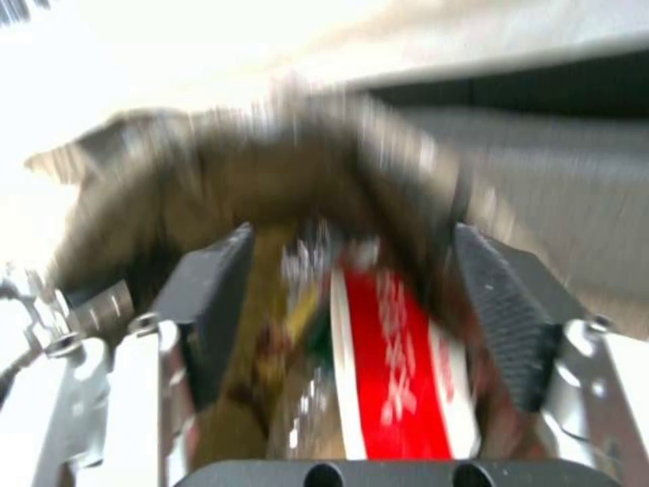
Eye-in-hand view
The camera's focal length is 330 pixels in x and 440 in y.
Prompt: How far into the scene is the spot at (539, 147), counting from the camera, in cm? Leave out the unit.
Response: 33.2

